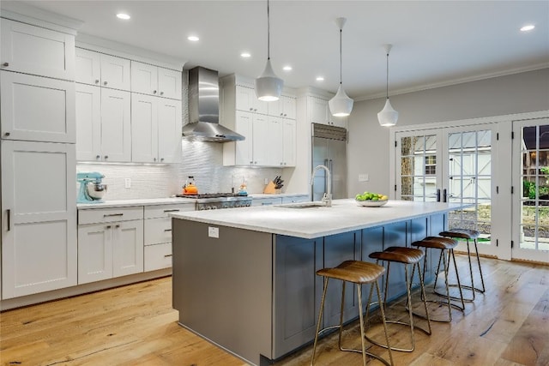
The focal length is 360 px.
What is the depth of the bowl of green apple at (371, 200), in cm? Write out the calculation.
Edge pixels: (354, 198), (387, 200)
Physical size ≈ 32.4 cm
Size in the image = sqrt((387 - 354)^2 + (200 - 198)^2) = 33 px
Distance = focal length * physical size / size in the image = 360 * 32.4 / 33 = 353.5 cm
